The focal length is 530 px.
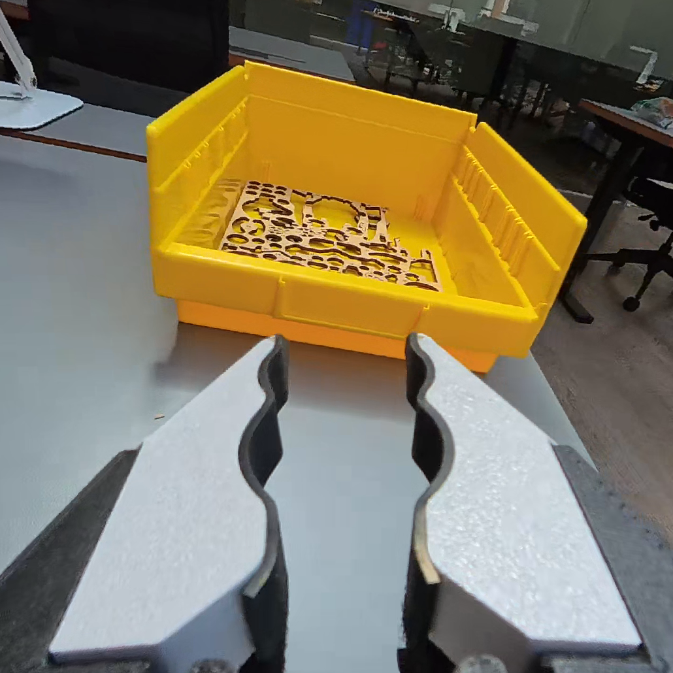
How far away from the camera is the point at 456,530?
0.245ft

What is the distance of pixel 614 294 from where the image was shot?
2.621 meters

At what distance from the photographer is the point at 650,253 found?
2.676 meters

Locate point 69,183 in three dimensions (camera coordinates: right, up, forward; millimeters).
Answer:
(-214, 120, 449)

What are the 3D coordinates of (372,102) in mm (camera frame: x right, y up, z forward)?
(34, 204, 492)

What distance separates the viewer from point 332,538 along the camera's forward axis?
19.8cm

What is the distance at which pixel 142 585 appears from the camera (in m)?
0.068

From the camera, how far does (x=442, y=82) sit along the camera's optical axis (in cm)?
403.2

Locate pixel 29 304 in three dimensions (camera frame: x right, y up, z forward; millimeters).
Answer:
(-165, 15, 295)

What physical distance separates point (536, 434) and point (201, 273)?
0.676 feet

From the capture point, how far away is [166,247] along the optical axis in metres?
0.265

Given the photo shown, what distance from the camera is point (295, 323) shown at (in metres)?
0.296

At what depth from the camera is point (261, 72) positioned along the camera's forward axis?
1.570ft
